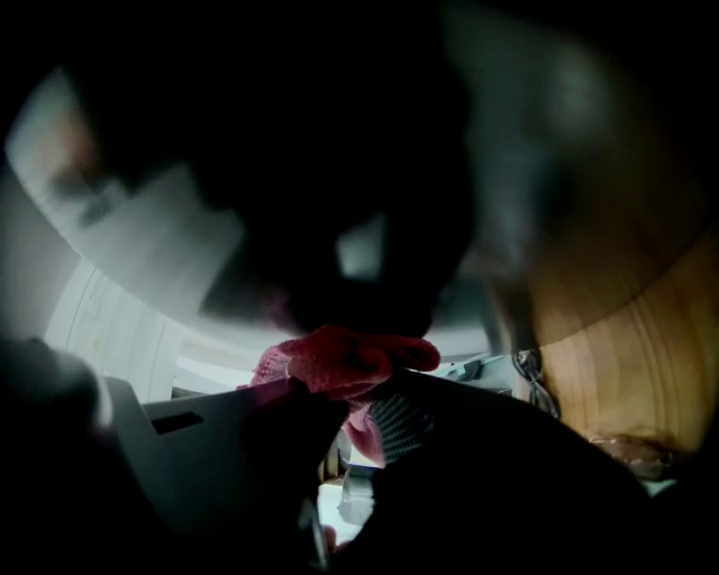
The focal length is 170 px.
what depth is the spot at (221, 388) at 80.8 centimetres, roughly.
